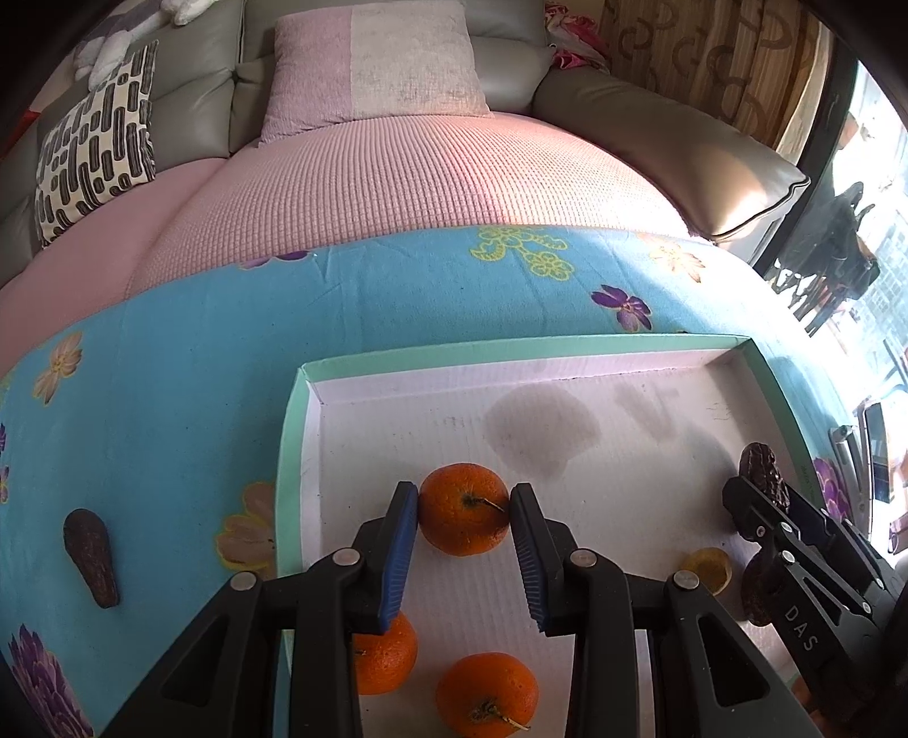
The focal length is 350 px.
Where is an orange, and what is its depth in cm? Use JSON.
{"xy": [463, 508], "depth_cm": 11.6}
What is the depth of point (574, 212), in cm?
31.9
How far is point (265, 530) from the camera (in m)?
0.134
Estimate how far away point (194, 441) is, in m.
0.148
